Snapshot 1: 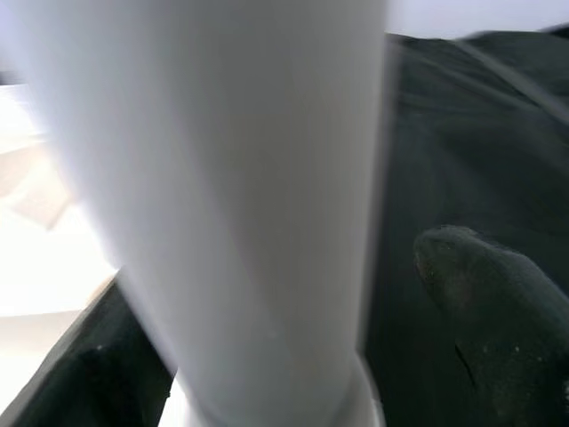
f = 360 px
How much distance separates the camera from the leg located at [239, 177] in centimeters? ~5.3 centimeters.
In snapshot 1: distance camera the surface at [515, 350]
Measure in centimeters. ~6.2 centimeters.
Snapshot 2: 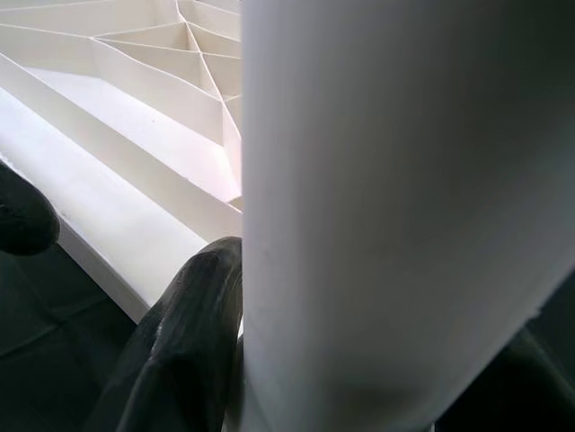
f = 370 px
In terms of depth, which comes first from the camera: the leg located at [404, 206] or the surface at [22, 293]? The leg located at [404, 206].
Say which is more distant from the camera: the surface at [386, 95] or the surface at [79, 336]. The surface at [79, 336].
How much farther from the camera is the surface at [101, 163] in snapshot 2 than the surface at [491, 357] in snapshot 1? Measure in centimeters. 11.4 centimeters.
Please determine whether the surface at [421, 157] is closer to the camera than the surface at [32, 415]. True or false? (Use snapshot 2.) True.
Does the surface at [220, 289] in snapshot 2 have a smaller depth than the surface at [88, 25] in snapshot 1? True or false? False.
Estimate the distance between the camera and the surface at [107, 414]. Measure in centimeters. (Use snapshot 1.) ~6.0 centimeters.
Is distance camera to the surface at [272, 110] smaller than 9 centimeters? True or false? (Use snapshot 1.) True.
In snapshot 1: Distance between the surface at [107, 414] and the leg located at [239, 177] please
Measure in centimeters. ~4.6 centimeters.
